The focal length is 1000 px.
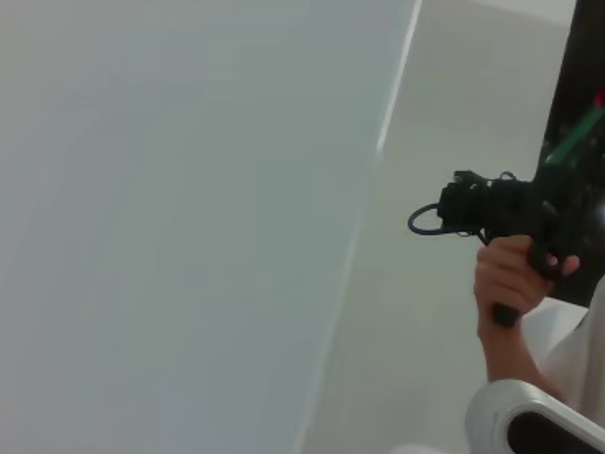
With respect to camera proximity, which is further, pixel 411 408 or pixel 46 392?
pixel 411 408

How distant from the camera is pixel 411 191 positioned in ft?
5.849

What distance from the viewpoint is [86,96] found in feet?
2.716

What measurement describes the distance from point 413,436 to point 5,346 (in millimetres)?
1075

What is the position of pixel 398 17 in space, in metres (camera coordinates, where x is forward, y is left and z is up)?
(0.886, -0.084, 0.184)

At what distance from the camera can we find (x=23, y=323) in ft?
2.557

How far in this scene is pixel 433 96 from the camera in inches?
71.46

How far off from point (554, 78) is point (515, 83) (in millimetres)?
75

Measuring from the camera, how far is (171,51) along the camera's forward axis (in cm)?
84.6

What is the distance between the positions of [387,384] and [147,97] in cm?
101.4

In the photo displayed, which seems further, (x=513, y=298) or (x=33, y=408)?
(x=513, y=298)

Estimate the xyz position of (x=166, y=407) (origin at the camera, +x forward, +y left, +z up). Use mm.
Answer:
(776, 105, -140)

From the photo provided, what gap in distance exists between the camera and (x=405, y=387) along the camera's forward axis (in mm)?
1736

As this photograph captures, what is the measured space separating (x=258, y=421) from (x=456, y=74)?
117.3 centimetres

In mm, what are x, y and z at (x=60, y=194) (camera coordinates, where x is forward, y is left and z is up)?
(806, 195, 26)

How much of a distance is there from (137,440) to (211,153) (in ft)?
0.783

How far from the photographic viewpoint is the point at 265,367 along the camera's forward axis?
793 millimetres

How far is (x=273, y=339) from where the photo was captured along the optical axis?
79.9 centimetres

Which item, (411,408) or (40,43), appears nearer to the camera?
(40,43)

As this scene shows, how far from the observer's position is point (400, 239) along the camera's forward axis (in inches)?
69.81

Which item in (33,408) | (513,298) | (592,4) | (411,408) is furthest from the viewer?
(592,4)

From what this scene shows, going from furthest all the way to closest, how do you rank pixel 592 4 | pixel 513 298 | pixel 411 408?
pixel 592 4 > pixel 411 408 > pixel 513 298

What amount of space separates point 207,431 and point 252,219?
0.174m
